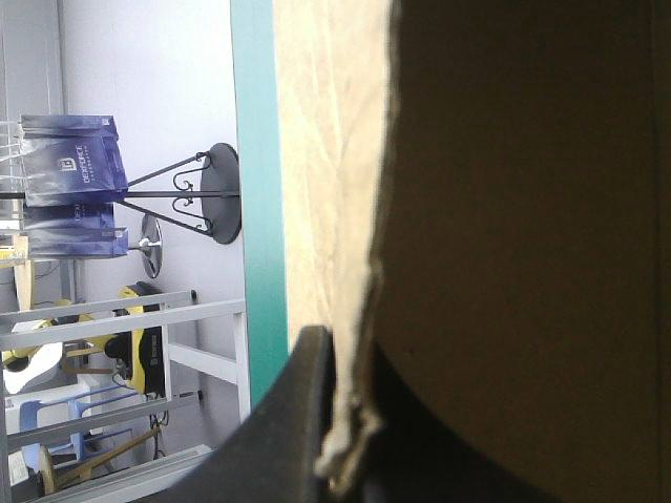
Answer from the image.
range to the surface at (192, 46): 295.3cm
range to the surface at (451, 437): 7.4cm
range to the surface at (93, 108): 429.6cm
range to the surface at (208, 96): 283.9cm
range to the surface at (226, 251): 287.9cm
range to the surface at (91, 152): 293.8cm
